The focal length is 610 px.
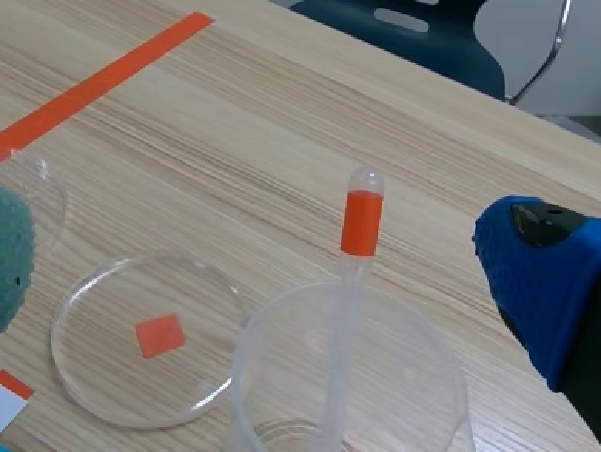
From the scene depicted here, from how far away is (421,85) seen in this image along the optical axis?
49.3 cm

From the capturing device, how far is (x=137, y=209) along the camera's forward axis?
0.348 m

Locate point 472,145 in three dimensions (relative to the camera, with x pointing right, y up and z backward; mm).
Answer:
(130, 61, -450)

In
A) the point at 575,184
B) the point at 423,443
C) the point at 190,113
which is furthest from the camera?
the point at 575,184

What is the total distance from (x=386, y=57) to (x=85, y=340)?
0.348 m

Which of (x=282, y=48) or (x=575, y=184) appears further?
(x=282, y=48)

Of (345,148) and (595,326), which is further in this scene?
(345,148)

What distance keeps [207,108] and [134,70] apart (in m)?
0.064

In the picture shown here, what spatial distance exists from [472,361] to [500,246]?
0.228 m

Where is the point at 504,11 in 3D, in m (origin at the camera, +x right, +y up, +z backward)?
(0.429, 0.450, -1.236)

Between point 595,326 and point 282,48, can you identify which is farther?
point 282,48

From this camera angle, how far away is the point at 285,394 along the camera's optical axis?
0.288 m

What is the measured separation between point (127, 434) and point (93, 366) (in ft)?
0.119

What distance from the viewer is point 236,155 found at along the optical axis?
0.394m

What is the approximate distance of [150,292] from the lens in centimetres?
31.1

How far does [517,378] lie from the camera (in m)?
0.319

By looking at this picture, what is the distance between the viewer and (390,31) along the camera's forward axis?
3.797ft

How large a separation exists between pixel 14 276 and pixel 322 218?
27.2 cm

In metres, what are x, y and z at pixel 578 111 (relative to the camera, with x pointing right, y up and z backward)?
(0.808, 0.332, -1.716)

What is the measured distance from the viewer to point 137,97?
0.414 m

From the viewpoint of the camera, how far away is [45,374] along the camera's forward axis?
0.273 metres

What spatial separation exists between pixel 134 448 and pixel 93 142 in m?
0.196

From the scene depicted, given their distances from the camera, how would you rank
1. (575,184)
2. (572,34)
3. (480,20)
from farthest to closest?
(572,34) → (480,20) → (575,184)
